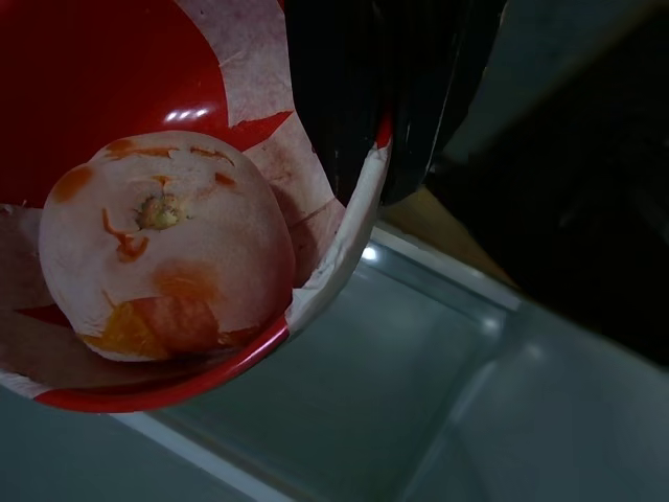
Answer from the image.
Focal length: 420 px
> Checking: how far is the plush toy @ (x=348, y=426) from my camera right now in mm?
no plush toy in view
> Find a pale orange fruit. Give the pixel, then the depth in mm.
(x=167, y=246), 92 mm
